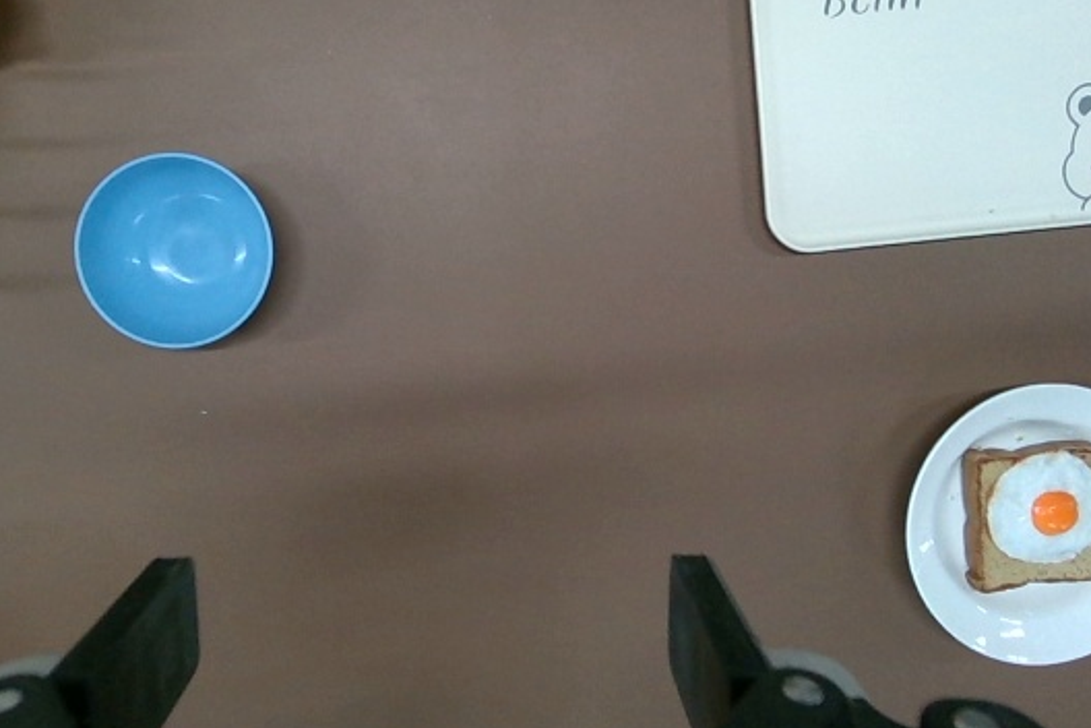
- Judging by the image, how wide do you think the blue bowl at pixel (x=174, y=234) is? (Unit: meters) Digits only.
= 0.132
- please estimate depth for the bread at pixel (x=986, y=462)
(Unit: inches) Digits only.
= 23.6
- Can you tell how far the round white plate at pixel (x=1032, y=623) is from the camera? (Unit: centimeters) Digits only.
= 62.4
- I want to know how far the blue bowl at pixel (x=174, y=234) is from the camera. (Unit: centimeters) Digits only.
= 58.0
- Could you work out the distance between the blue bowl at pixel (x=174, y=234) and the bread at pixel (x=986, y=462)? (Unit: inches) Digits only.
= 24.8
